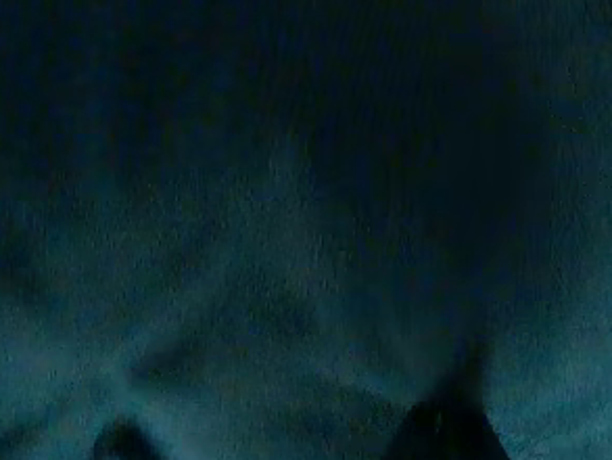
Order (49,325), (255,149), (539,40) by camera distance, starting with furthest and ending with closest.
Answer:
(49,325) > (255,149) > (539,40)

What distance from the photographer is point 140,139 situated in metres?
0.117

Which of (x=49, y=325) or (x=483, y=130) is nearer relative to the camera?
(x=483, y=130)

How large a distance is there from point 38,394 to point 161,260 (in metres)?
0.047

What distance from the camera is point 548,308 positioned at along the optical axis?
0.332 ft

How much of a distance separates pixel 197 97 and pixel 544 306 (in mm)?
63

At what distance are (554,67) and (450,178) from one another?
0.022 metres

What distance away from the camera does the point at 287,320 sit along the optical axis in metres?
0.120

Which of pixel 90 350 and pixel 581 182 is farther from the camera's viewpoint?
pixel 90 350

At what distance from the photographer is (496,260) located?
0.333ft

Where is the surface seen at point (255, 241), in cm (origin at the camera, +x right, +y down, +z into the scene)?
(-0.8, 0.2, 11.7)

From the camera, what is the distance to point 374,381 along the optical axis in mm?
116

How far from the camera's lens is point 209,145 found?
0.371ft

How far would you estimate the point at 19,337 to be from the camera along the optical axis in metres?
0.141

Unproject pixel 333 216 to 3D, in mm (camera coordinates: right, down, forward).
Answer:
(5, -2, 109)

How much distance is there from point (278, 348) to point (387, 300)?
0.93 inches

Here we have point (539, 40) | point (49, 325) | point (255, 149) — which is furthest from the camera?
point (49, 325)

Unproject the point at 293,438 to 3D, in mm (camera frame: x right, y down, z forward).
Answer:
(-2, 38, 128)

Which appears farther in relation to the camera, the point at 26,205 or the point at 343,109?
the point at 26,205

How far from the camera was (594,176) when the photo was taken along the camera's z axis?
3.64 inches

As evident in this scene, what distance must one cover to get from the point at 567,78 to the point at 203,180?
0.196 feet

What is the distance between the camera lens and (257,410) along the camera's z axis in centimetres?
13.0

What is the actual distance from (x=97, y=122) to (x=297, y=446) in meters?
0.066
